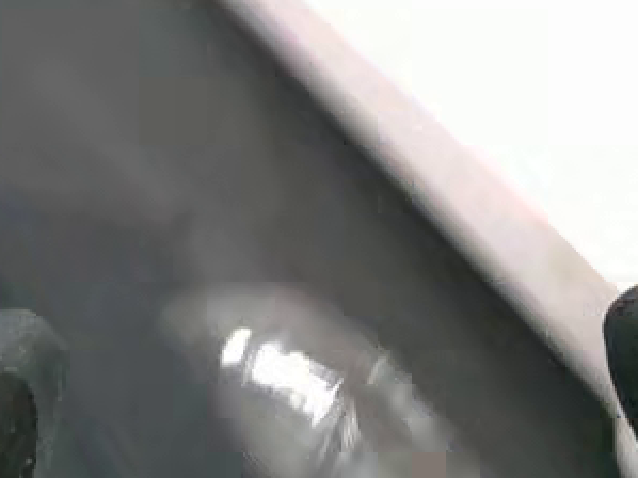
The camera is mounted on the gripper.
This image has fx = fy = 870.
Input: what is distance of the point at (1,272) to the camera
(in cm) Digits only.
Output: 25.0
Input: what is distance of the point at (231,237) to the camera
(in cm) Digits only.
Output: 29.2
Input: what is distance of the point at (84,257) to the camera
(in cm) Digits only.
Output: 26.5
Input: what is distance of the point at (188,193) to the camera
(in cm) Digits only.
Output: 30.2
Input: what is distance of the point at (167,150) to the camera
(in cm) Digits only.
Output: 31.5
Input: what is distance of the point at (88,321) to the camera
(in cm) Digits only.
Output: 24.7
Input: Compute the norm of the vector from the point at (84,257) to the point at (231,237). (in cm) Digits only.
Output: 5.1
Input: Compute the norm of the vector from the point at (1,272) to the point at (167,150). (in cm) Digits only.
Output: 8.6
